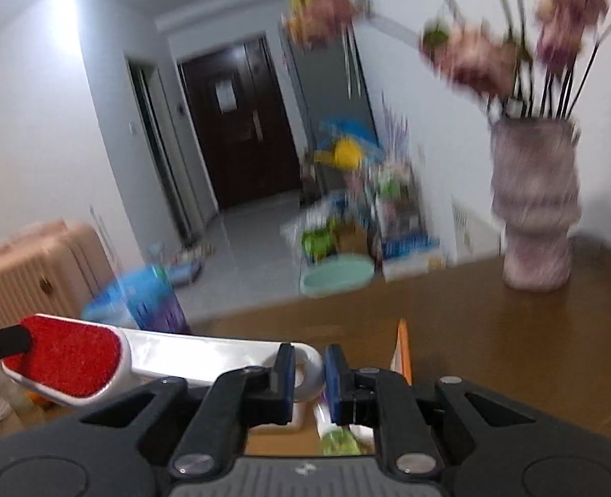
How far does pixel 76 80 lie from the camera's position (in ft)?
7.403

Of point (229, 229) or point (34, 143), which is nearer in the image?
point (34, 143)

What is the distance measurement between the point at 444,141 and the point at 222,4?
12.422ft

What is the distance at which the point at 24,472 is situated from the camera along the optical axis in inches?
1.61

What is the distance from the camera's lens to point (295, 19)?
12.35 inches

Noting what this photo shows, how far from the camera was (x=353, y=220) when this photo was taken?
8.490 feet

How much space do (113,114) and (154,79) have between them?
1322 mm

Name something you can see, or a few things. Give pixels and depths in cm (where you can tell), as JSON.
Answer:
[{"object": "white handle", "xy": [215, 357]}, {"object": "brown table", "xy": [560, 355], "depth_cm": 34.2}]

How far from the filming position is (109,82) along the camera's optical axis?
2.614m

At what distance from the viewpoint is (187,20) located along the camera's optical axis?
3841 millimetres

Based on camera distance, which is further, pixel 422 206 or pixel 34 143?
pixel 34 143

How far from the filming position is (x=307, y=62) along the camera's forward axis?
2712 mm

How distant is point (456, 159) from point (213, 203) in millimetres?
3959

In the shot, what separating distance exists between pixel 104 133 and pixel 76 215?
2.237ft

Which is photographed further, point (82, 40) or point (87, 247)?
point (82, 40)

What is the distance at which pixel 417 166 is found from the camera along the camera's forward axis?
1.894m

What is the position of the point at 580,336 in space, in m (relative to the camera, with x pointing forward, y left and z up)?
(0.352, -0.327, -0.102)

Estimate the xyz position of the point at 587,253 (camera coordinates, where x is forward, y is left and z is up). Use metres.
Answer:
(0.504, -0.474, -0.003)
